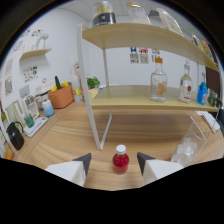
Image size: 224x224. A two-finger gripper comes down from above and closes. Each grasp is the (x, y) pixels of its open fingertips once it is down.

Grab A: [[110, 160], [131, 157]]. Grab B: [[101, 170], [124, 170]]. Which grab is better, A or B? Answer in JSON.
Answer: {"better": "A", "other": "misses"}

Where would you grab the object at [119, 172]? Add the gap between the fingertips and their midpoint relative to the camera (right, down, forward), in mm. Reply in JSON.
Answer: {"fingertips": [[105, 155], [135, 160]], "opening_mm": 64, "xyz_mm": [17, 94, 162]}

